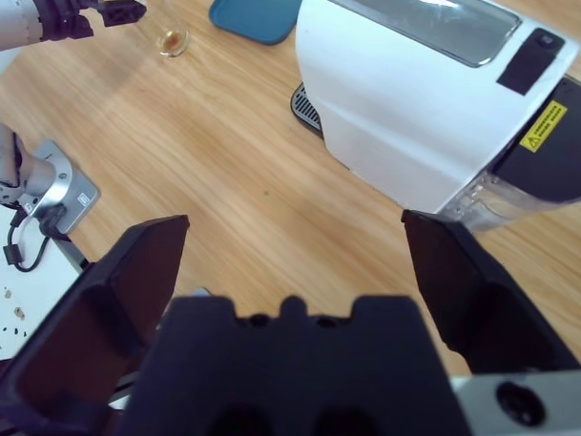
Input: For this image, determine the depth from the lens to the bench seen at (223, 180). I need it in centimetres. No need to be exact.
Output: The bench seen at (223, 180) sits about 45 cm away.
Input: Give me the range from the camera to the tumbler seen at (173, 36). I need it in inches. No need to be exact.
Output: Maybe 20 in.
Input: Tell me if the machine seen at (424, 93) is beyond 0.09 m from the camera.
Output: yes
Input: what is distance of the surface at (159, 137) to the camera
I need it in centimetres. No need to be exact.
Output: That's 50 cm.
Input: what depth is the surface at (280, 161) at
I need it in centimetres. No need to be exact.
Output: It's 44 cm away.
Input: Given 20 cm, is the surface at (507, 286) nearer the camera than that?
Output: yes
